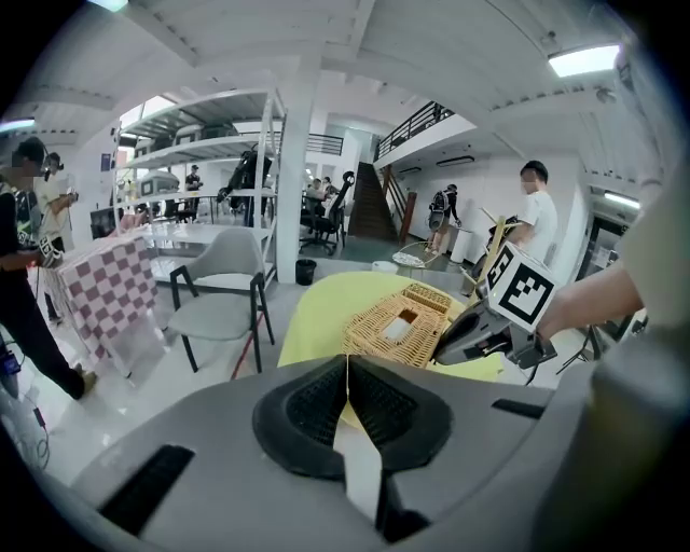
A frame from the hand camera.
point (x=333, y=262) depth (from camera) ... 81.8 inches
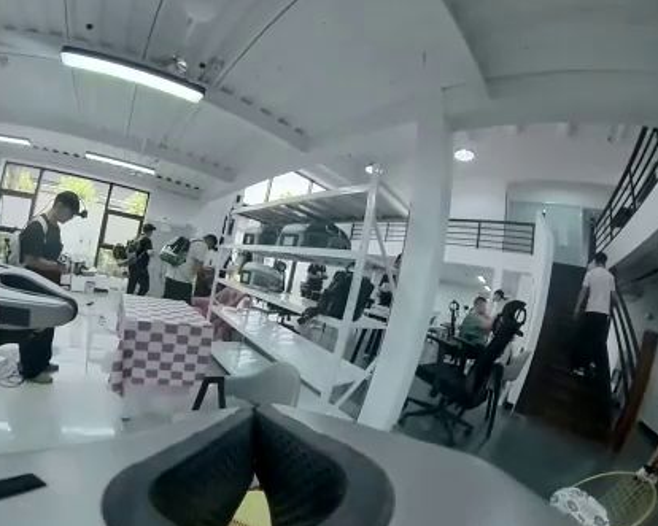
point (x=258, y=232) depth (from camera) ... 98.4 inches
